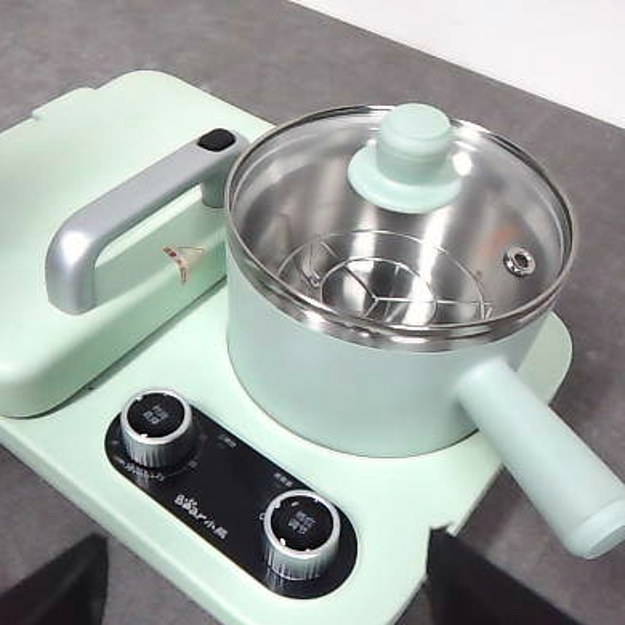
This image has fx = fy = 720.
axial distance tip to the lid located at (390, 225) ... 21.6cm.
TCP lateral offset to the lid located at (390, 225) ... 5.4cm right.
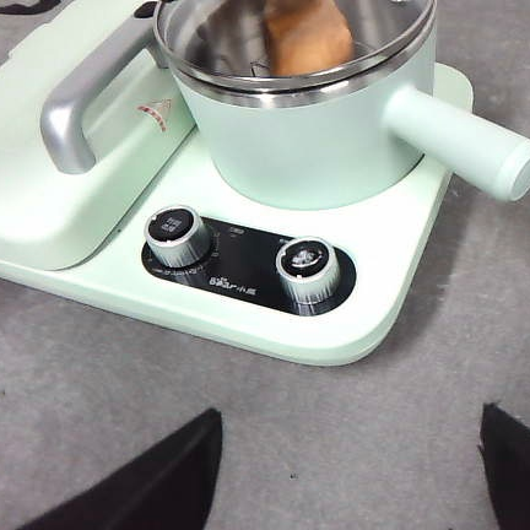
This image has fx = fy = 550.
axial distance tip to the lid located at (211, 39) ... 28.5cm.
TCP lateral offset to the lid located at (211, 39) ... 8.8cm left.
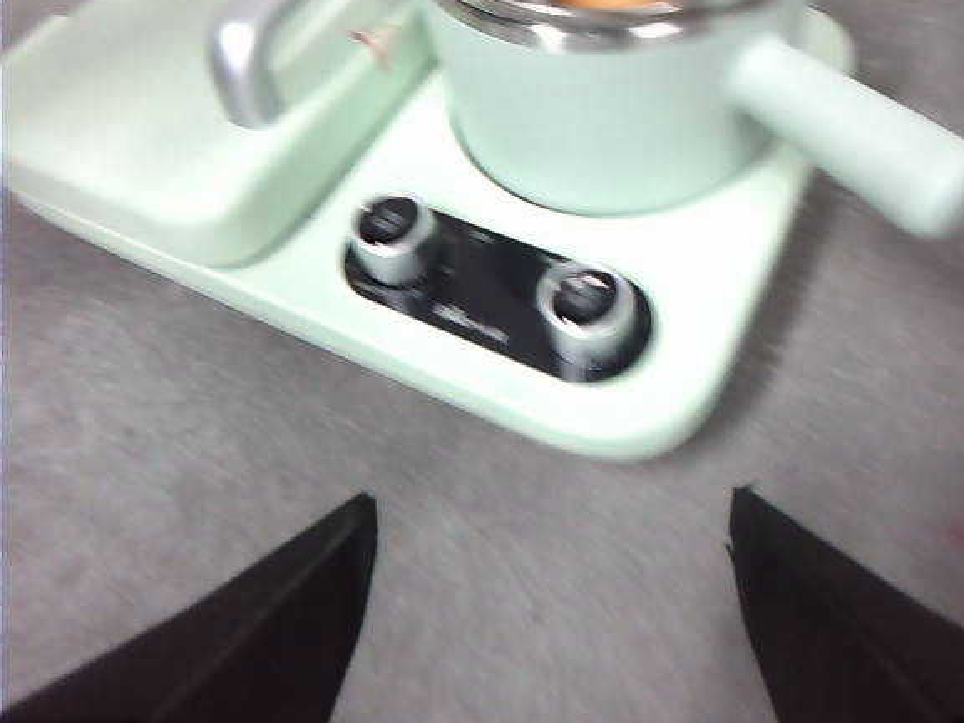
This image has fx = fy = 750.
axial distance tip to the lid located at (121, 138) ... 22.1cm.
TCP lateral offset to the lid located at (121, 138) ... 17.8cm left.
